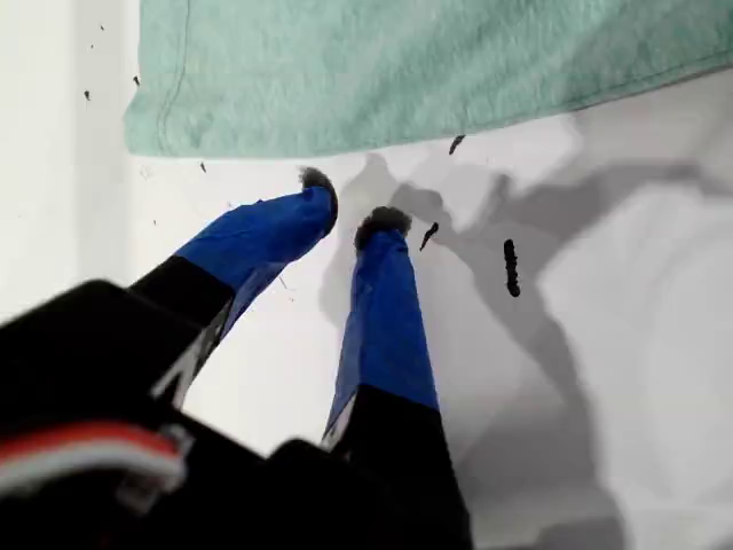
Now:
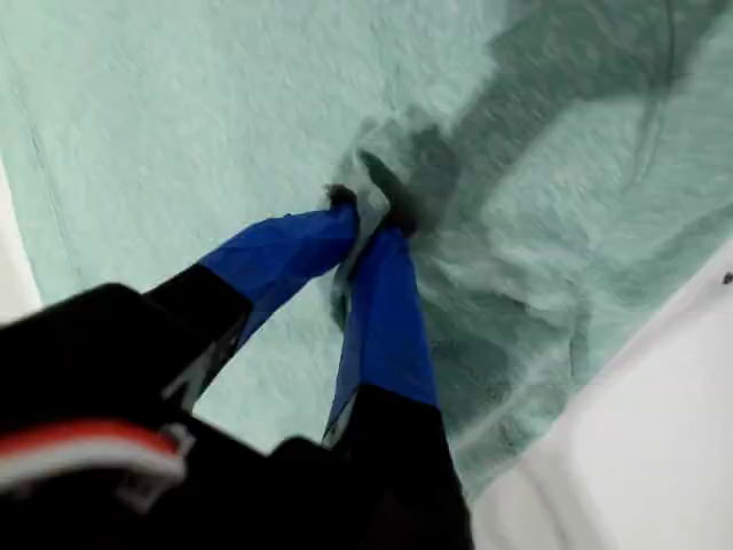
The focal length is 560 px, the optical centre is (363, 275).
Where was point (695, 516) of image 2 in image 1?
out of view
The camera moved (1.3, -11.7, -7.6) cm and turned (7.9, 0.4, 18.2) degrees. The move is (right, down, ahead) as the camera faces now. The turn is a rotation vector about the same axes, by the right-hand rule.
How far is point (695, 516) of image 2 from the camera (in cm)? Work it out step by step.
Match in image 1: out of view, so can't triangulate
Depth ≈ 19.5 cm
